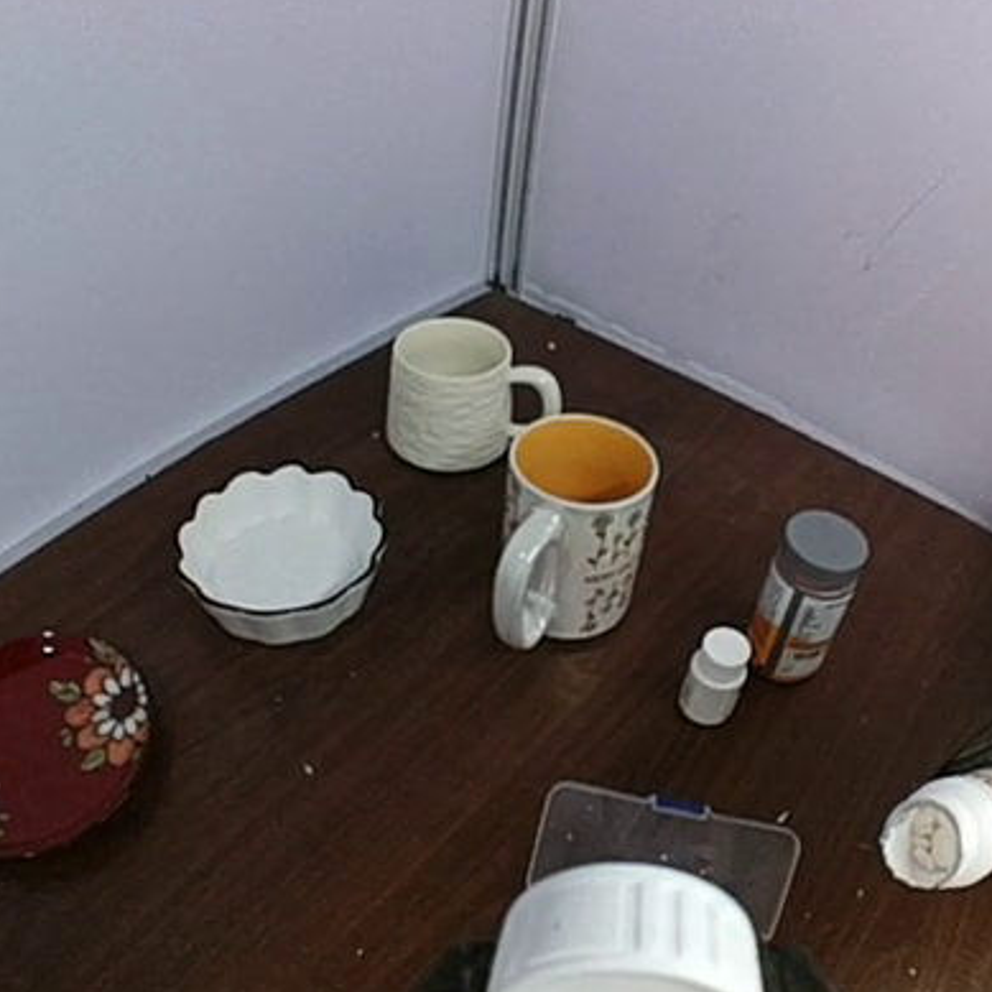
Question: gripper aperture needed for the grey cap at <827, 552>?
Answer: 5.0 cm

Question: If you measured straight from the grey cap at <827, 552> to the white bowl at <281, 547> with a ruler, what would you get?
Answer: 35.8 cm

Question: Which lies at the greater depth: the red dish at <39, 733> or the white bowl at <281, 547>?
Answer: The white bowl

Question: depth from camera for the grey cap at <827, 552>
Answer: 48.7 cm

